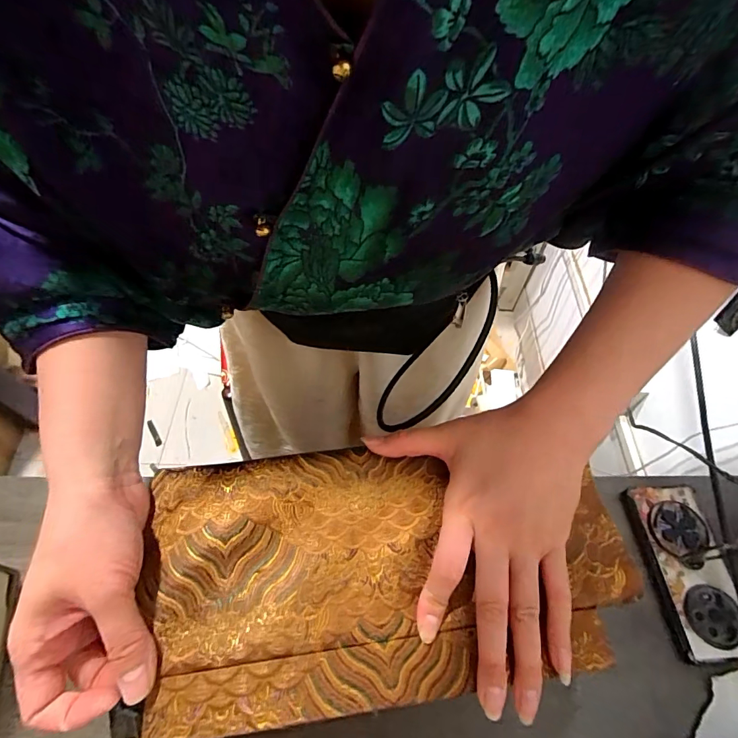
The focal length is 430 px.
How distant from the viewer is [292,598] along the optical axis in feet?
0.863

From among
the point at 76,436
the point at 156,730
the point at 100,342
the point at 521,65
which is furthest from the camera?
the point at 100,342

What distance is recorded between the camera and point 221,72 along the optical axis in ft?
0.600

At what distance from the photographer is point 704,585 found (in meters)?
0.424

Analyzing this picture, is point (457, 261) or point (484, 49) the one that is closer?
point (484, 49)

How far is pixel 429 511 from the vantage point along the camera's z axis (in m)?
0.293

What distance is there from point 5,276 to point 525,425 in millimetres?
346

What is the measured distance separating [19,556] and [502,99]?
616 millimetres

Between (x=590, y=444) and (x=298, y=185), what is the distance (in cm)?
23.8

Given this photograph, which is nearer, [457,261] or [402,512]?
[457,261]

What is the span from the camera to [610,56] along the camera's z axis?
18.0 cm

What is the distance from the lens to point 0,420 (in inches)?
46.33

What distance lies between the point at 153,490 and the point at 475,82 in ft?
0.996

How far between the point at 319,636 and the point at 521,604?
0.120 m

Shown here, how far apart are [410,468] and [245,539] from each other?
4.81 inches

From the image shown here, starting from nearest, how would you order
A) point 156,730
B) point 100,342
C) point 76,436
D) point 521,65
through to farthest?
point 521,65, point 156,730, point 76,436, point 100,342

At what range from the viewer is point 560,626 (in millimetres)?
249

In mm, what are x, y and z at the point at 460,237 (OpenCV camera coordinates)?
(53, -75, 246)

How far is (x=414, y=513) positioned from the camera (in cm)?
29.2

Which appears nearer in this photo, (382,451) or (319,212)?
(319,212)

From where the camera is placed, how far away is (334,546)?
28.1 centimetres

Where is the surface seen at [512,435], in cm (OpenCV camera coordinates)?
(9.4, 4.4, 27.9)

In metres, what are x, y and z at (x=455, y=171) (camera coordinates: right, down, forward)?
(0.043, -0.098, 0.212)
